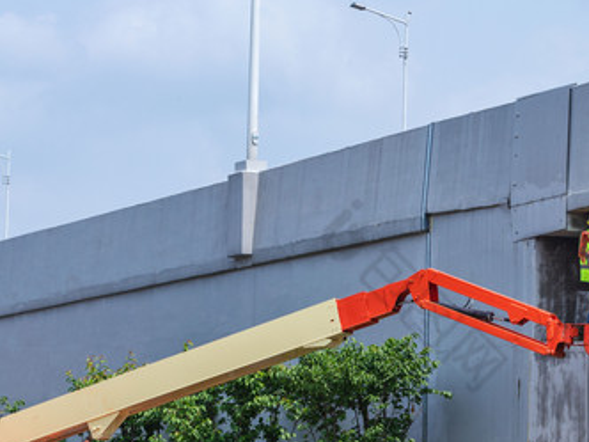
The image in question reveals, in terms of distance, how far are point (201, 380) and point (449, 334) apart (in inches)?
176

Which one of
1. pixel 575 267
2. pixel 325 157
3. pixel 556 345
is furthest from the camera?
pixel 325 157

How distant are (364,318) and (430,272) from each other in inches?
38.2

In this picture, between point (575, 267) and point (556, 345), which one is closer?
point (556, 345)

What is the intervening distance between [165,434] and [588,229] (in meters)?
9.90

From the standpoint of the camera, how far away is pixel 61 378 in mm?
30111

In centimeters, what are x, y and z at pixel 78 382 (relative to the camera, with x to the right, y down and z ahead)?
(-382, 287, 2575)

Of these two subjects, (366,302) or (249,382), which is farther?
(249,382)

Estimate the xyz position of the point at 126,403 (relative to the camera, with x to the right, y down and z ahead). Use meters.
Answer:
(-2.17, 2.37, 18.74)

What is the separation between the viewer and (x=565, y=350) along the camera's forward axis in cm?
1810

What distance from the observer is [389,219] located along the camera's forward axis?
22.3 metres

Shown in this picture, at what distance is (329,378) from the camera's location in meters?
20.5

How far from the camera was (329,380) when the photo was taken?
20539 millimetres

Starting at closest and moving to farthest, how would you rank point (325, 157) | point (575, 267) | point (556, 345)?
point (556, 345), point (575, 267), point (325, 157)

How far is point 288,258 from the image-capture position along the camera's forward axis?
24392 millimetres

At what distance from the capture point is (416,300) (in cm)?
1749

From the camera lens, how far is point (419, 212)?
21741 millimetres

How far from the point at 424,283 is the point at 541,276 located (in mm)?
2994

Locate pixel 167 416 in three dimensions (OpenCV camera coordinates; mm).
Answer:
(-1974, 3043, 22475)

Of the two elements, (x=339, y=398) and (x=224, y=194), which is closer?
(x=339, y=398)

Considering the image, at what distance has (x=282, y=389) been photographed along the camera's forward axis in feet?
72.0

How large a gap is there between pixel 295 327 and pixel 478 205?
169 inches

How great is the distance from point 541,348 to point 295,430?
749 cm
